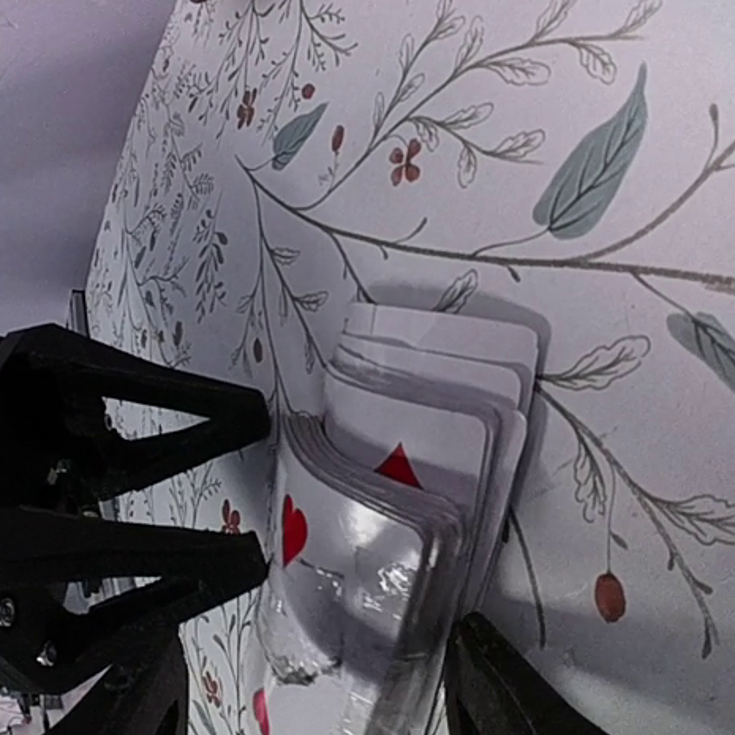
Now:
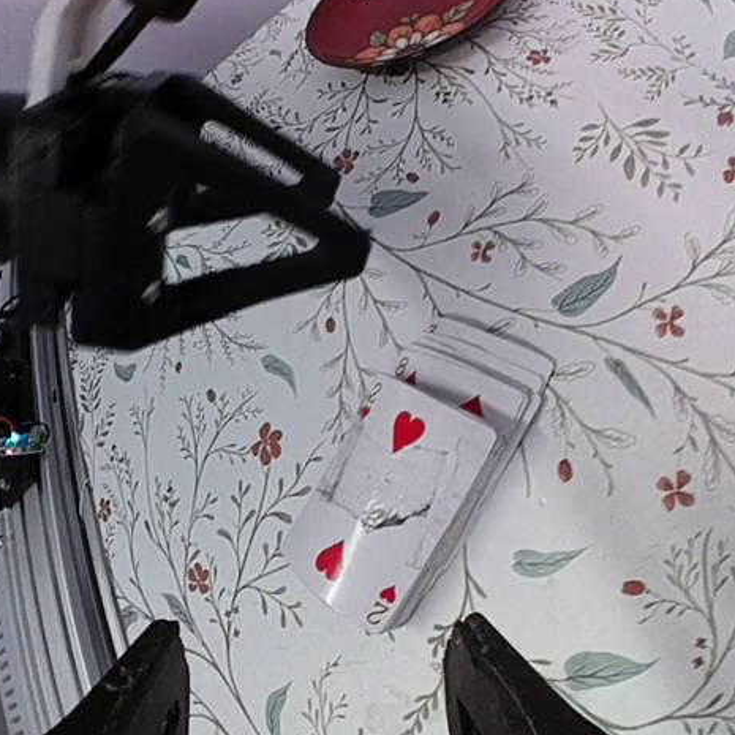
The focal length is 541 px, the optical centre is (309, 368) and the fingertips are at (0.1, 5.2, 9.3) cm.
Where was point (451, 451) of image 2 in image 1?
[348, 572]
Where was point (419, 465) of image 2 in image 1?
[312, 594]
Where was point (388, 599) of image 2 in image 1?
out of view
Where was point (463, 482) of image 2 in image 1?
[384, 627]
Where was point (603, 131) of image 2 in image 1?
out of view
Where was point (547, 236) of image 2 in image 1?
[498, 87]
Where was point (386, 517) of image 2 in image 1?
[292, 670]
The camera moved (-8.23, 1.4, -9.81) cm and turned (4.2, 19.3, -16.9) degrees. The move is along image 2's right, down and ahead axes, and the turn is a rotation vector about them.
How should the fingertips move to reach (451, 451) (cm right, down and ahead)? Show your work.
Same point in image 1: (348, 572)
Lens distortion: small
Without the rotation = (348, 572) rotated by (-4.2, -19.3, 16.9) degrees = (89, 605)
Disparity in x = 89 − 451 = -362 px
Pixels from centre = 89 − 309 = -220 px
Depth = (focal length × move right − pixels from centre × move ahead) ÷ disparity = (541 × (-8.23) − (-220) × (-9.81)) ÷ (-362) = (-4452.43 − 2158.2) ÷ (-362) = -6610.63 ÷ (-362) = 18.3 cm
Right of the camera = (x − centre x) × depth ÷ focal length = (451 − 309) × 18.3 ÷ 541 = 4.8 cm
Down from the camera = (y − centre y) × depth ÷ focal length = (451 − 368) × 18.3 ÷ 541 = 2.8 cm
From the fingertips = (right, down, depth) − fingertips = (4.8, 2.8, 18.3) − (0.1, 5.2, 9.3) = (4.7, -2.4, 9.0) cm
If I closed now, would that point be between the fingertips? no
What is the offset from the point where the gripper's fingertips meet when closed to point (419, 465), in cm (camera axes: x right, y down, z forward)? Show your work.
Same point in image 1: (312, 594)
Lens distortion: small
Without the rotation = (312, 594) rotated by (-4.2, -19.3, 16.9) degrees = (40, 624)
Disparity in x = 40 − 419 = -379 px
Pixels from centre = 40 − 309 = -269 px
Depth = (focal length × move right − pixels from centre × move ahead) ÷ disparity = (541 × (-8.23) − (-269) × (-9.81)) ÷ (-379) = (-4452.43 − 2638.89) ÷ (-379) = -7091.32 ÷ (-379) = 18.7 cm
Right of the camera = (x − centre x) × depth ÷ focal length = (419 − 309) × 18.7 ÷ 541 = 3.8 cm
Down from the camera = (y − centre y) × depth ÷ focal length = (465 − 368) × 18.7 ÷ 541 = 3.4 cm
From the fingertips = (right, down, depth) − fingertips = (3.8, 3.4, 18.7) − (0.1, 5.2, 9.3) = (3.7, -1.8, 9.4) cm
If I closed now, would that point be between the fingertips? no
